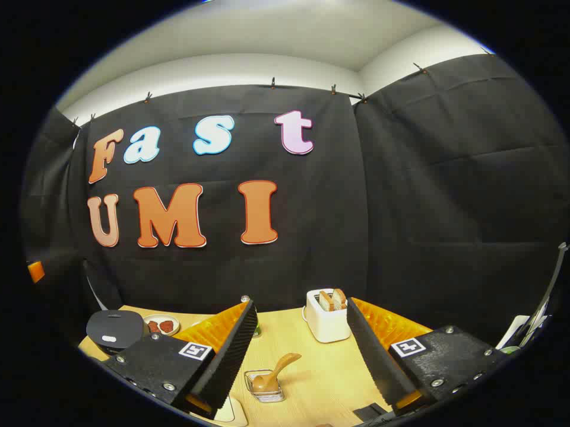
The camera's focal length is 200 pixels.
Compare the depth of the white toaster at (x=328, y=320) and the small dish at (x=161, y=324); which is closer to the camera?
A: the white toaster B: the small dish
A

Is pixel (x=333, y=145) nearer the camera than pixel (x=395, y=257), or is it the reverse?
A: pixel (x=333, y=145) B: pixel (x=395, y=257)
B

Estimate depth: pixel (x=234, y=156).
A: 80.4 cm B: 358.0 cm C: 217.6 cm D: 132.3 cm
A

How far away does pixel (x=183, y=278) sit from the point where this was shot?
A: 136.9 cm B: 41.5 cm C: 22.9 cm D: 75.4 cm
D

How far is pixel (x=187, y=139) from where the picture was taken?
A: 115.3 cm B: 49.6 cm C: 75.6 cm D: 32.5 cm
C

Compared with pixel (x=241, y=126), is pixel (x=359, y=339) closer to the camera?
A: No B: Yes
B

